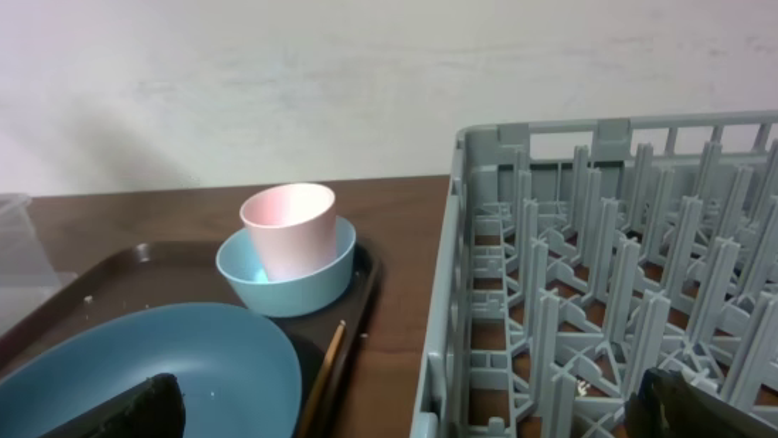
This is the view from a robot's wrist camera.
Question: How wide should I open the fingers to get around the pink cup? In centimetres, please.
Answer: 6.7 cm

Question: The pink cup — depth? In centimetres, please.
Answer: 34.1 cm

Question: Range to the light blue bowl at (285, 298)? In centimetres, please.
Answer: 36.0 cm

